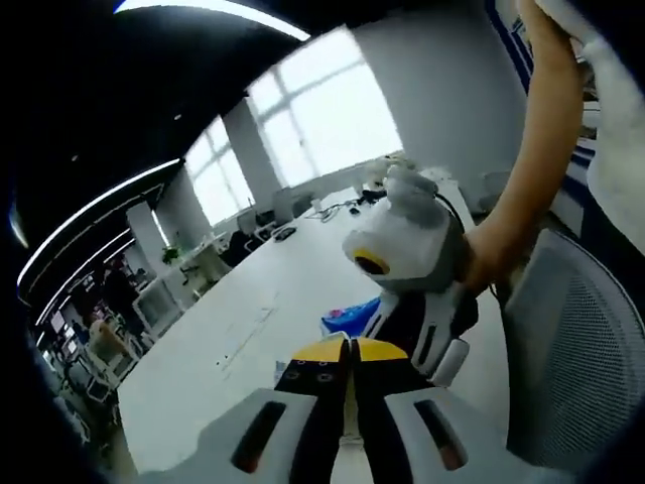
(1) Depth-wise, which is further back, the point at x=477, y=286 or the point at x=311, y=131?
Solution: point at x=311, y=131
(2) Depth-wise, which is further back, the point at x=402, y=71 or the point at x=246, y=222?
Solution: point at x=246, y=222
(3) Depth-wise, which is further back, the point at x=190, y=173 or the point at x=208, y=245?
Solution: point at x=190, y=173
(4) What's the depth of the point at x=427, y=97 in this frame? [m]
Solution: 1.65
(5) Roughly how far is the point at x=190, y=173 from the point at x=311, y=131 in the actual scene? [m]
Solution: 3.08
